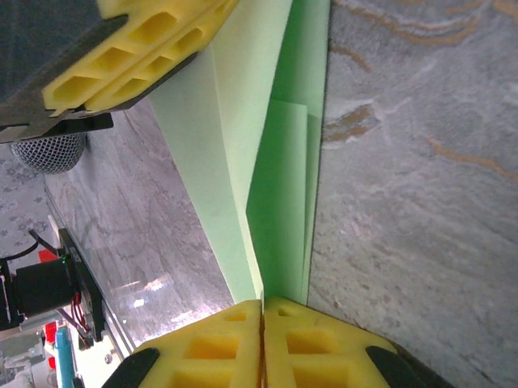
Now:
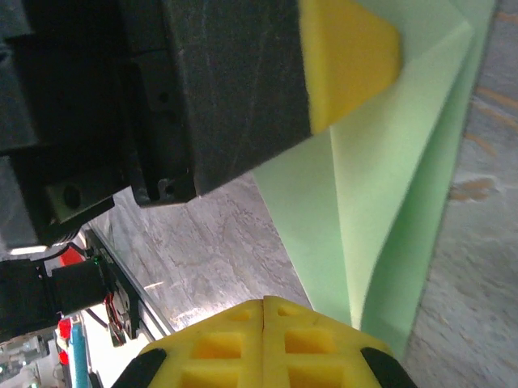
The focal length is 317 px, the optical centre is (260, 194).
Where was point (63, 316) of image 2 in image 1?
[27, 318]
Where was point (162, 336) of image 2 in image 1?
[120, 337]
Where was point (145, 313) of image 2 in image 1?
[107, 313]
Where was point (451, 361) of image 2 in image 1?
hidden
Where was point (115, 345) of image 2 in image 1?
[81, 349]
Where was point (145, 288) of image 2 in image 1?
[104, 286]
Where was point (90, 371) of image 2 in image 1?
[76, 376]
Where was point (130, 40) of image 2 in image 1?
out of view
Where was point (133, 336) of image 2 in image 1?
[98, 338]
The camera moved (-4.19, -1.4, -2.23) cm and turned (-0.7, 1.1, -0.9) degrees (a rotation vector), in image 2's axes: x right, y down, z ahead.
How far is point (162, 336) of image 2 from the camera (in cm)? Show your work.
Same point in image 1: (120, 337)
Lens distortion: small
Without the rotation = (120, 337) rotated by (0.7, -1.1, 0.9) degrees = (111, 331)
Disparity in x = 111 − 162 = -51 px
Pixels from centre = 111 − 260 = -149 px
Depth = (focal length × move right − pixels from centre × move ahead) / disparity = (317 × (-4.19) − (-149) × (-2.23)) / (-51) = (-1328.23 − 332.27) / (-51) = -1660.5 / (-51) = 32.6 cm
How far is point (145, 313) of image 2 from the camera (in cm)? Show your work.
Same point in image 1: (107, 313)
Lens distortion: small
Without the rotation = (107, 313) rotated by (0.7, -1.1, 0.9) degrees = (98, 307)
Disparity in x = 98 − 145 = -47 px
Pixels from centre = 98 − 260 = -162 px
Depth = (focal length × move right − pixels from centre × move ahead) / disparity = (317 × (-4.19) − (-162) × (-2.23)) / (-47) = (-1328.23 − 361.26) / (-47) = -1689.49 / (-47) = 35.9 cm
